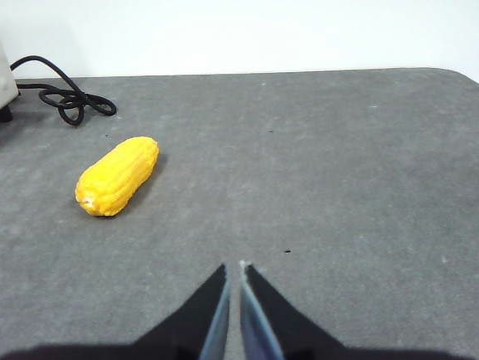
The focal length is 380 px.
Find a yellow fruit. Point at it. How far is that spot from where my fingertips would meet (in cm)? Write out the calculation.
Where the fingertips would meet: at (238, 272), depth ~ 13.4 cm
Yellow fruit: at (109, 183), depth ~ 34.2 cm
Ahead = object depth - fingertip depth = 34.2 - 13.4 = 20.8 cm
Right of the fingertips ~ -11.7 cm
Down from the fingertips ~ -4.0 cm
Straight-line distance = sqrt(ahead**2 + right**2 + down**2) = sqrt(20.8**2 + (-11.7)**2 + (-4.0)**2) = 24.2 cm
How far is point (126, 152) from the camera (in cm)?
38.6
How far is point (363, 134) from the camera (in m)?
0.49
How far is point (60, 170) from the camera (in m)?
0.43
